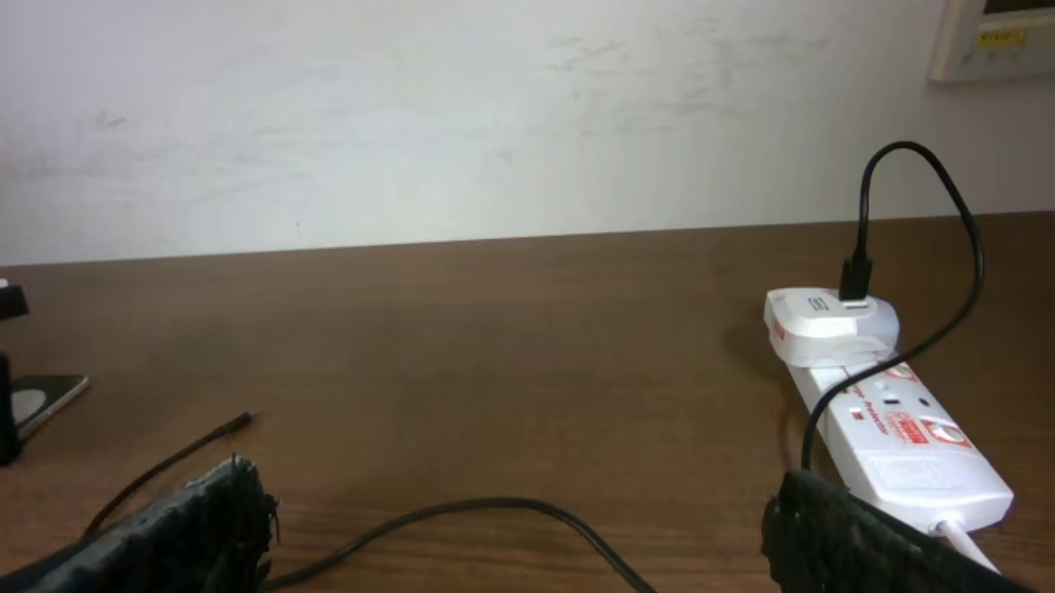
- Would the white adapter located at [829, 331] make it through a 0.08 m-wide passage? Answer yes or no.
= Yes
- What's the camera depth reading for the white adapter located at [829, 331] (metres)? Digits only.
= 0.328
